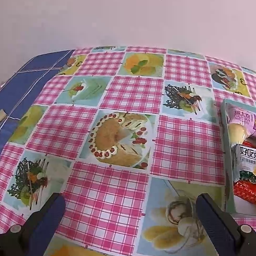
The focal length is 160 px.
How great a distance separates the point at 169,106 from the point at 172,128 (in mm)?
56

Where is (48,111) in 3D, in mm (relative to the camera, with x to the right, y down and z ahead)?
(-181, -43, 340)

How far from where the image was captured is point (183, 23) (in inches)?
15.44

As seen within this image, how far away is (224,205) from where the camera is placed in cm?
18.9

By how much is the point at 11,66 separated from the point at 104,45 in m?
0.56

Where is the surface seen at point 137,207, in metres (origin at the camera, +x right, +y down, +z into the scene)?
(0.012, 0.107, 0.201)

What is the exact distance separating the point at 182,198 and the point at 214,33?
469mm

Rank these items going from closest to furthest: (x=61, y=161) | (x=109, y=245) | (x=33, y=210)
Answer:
(x=109, y=245) < (x=33, y=210) < (x=61, y=161)

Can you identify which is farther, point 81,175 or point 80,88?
point 80,88

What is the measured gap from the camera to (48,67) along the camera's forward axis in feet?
1.61

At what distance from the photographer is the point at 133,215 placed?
0.636ft

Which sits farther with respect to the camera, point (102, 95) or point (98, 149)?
point (102, 95)

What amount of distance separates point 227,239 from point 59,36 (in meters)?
0.70

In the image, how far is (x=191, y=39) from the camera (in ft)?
1.38

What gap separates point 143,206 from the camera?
0.661 feet

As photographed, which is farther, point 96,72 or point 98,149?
point 96,72

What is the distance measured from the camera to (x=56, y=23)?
1.567ft

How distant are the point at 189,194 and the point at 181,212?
29mm

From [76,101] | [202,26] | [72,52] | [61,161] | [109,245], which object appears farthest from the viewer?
[72,52]

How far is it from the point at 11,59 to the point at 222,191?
3.240ft

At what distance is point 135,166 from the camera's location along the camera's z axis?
0.791 ft

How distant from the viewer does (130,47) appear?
0.48 m

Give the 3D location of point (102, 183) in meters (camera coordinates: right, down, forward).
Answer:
(-0.038, 0.081, 0.227)
